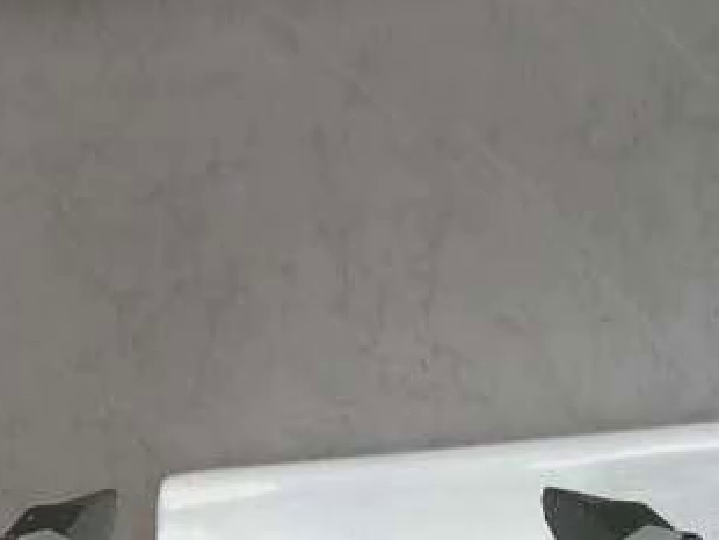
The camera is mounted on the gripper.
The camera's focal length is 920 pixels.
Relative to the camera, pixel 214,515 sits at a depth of 43.6 cm.
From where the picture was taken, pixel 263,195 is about 43.0 cm away.
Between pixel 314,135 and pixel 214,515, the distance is 19.0 cm.
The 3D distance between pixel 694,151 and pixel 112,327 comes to 29.0 cm.
